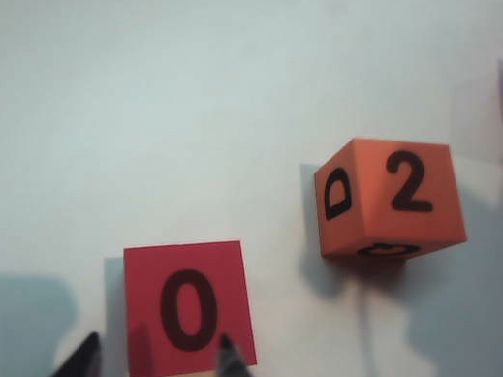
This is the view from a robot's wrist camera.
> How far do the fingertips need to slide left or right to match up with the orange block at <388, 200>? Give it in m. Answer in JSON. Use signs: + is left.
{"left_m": -0.097}
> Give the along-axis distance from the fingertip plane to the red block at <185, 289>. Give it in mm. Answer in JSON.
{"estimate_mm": 71}
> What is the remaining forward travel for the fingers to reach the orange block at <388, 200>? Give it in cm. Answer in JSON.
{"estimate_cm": 11.4}
